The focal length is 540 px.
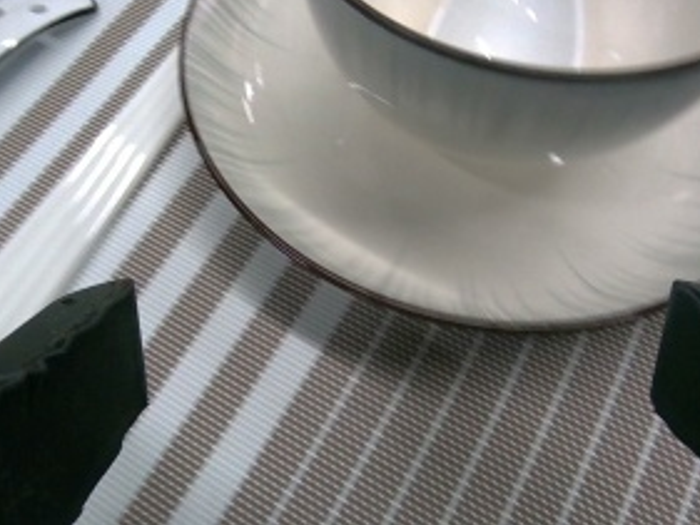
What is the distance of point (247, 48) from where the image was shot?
0.18m

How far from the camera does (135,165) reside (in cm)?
17.7

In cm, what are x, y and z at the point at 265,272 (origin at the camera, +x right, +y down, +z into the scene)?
(-2.6, 0.3, 16.4)

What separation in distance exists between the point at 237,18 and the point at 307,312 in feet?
0.32

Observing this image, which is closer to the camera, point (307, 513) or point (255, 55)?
point (307, 513)

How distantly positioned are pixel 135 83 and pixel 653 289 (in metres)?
0.18

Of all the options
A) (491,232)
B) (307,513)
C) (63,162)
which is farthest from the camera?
(63,162)

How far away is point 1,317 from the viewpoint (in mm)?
158

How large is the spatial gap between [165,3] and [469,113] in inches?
6.02

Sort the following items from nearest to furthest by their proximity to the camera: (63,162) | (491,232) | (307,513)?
(307,513), (491,232), (63,162)

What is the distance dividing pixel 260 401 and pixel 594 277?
9.7cm

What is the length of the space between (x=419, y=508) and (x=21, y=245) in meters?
0.14

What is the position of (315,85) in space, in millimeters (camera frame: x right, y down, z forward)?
(-12, -61, 188)

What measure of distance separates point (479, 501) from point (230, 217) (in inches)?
4.29

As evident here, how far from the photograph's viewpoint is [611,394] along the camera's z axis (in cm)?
14.7

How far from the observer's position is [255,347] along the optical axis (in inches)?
6.11

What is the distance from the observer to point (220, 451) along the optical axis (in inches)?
5.68

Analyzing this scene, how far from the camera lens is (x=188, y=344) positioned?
0.512 feet

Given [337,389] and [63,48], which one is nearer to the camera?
[337,389]

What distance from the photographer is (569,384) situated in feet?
0.49

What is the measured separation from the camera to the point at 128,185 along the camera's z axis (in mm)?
175

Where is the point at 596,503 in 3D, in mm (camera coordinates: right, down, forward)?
(63, 62, 137)
